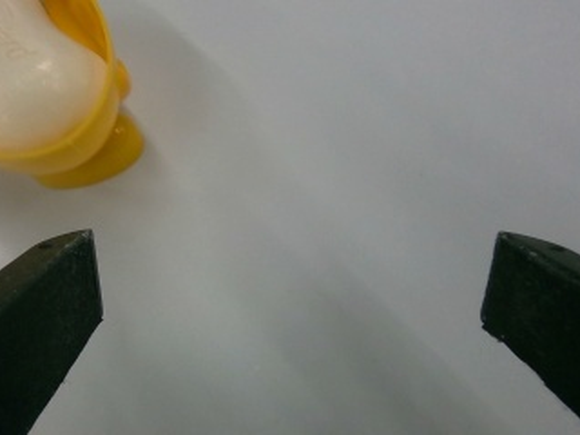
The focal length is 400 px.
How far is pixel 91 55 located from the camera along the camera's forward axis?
0.124m

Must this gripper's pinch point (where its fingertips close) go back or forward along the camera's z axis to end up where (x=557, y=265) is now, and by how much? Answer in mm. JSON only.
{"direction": "back", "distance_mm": 36}

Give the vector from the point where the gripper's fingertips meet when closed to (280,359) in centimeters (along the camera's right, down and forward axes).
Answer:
(-0.2, 4.4, 2.8)

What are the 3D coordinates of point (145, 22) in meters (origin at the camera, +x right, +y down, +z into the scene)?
(-0.078, -0.106, 0.206)

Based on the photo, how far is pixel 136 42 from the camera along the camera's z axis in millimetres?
200

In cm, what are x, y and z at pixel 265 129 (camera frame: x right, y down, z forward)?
(-1.2, -4.0, 18.1)

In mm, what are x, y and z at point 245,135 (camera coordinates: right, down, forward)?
(-21, -38, 179)

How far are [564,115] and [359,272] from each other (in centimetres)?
12.6

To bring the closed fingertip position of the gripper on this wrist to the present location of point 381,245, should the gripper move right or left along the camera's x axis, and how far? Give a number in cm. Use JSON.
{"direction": "right", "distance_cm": 3.7}

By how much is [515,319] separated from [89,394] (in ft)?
0.434

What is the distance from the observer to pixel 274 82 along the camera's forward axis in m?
0.193

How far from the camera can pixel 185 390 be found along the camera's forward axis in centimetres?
13.5

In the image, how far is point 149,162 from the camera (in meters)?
0.171

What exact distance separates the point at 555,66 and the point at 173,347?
0.221 m

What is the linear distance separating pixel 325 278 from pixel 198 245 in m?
0.052

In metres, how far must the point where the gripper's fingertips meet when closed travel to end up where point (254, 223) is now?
0.051

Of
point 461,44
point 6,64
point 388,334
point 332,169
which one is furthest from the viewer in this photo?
point 461,44

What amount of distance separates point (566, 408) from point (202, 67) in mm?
203

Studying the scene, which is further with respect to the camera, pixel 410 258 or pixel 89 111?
pixel 410 258

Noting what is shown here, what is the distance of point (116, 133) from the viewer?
0.524 feet

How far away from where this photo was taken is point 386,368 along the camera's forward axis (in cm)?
14.2

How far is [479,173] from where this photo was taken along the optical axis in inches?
6.97

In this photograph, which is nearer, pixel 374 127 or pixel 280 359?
pixel 280 359

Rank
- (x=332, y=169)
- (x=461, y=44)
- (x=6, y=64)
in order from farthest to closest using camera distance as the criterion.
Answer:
1. (x=461, y=44)
2. (x=332, y=169)
3. (x=6, y=64)

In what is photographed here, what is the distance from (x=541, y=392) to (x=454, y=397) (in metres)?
0.030

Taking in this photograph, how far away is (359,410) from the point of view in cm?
13.6

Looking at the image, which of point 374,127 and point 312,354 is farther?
point 374,127
